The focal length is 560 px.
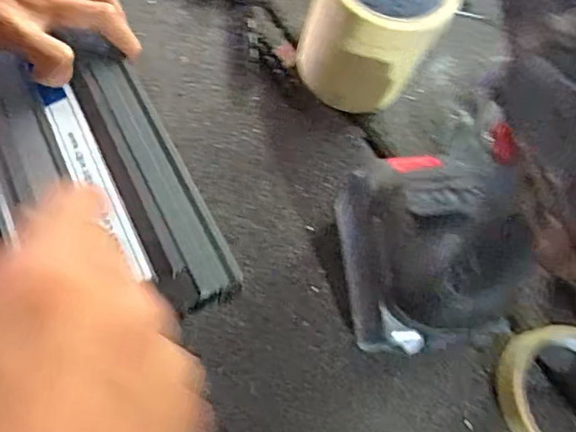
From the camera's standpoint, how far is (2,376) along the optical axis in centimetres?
13.7

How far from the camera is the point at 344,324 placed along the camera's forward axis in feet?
1.392

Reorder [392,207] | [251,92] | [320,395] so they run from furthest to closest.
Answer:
[251,92] > [320,395] > [392,207]

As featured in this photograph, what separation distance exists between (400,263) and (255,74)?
234 millimetres

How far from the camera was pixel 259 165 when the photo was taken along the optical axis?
0.459 metres

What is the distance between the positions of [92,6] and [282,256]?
22.7 centimetres

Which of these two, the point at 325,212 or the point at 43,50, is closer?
the point at 43,50

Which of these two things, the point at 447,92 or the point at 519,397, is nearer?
the point at 519,397

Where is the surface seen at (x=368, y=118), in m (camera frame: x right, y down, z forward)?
(0.069, -0.085, 0.484)

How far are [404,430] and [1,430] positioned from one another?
328 millimetres

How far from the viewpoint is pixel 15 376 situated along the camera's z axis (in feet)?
0.451

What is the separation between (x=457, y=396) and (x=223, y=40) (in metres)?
0.339

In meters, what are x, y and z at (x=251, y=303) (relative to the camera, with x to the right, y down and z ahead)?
(-0.028, 0.064, 0.422)

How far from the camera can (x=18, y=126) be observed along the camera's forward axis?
0.362 metres

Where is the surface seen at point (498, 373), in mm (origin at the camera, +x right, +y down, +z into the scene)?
(147, 109, 423)

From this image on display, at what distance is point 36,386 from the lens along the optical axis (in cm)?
13.9

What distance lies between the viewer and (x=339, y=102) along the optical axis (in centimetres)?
46.5

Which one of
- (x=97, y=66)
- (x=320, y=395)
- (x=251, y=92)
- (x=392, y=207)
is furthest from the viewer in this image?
(x=251, y=92)

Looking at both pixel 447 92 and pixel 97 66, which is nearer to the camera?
pixel 97 66

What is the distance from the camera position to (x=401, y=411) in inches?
16.28

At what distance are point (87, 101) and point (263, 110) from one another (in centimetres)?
15.8

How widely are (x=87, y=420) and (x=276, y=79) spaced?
1.247ft

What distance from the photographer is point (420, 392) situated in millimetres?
417
